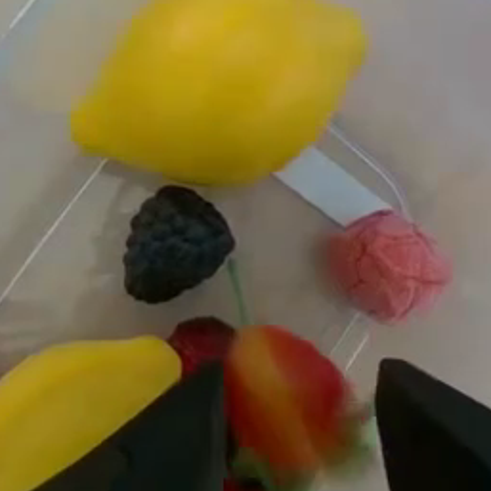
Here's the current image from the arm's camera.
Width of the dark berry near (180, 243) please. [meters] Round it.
My estimate is 0.03m.

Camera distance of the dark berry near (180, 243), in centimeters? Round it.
That's 14cm.

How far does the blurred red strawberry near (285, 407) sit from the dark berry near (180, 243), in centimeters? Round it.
approx 5cm

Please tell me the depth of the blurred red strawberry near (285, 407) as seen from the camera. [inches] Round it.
It's 4in away.

